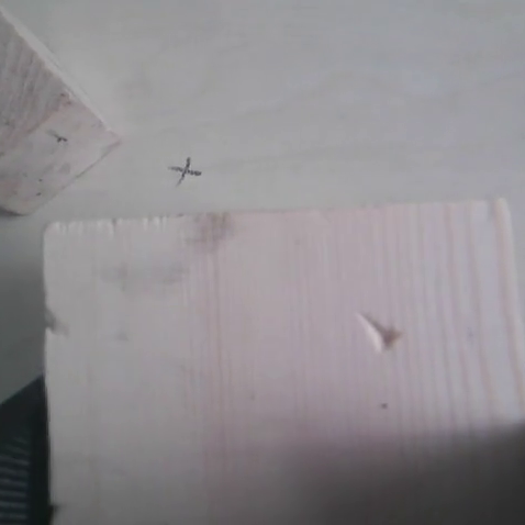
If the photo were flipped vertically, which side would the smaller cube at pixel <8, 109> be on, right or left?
left
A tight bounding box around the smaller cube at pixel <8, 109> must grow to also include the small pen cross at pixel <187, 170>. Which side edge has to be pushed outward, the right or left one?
right
